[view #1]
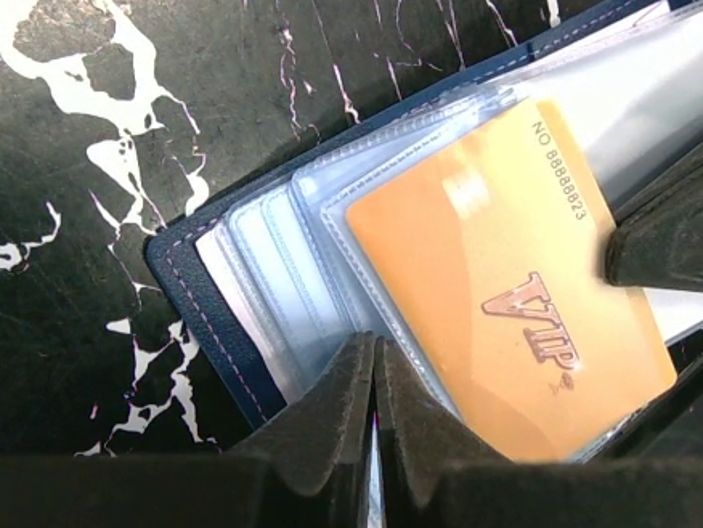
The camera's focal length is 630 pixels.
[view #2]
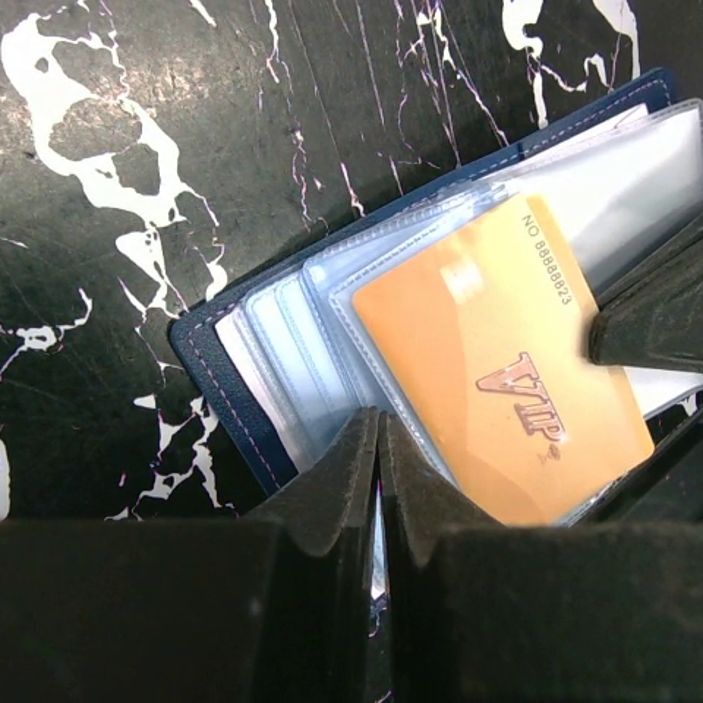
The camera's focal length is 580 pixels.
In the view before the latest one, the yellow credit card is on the right.
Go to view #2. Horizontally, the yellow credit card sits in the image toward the right.
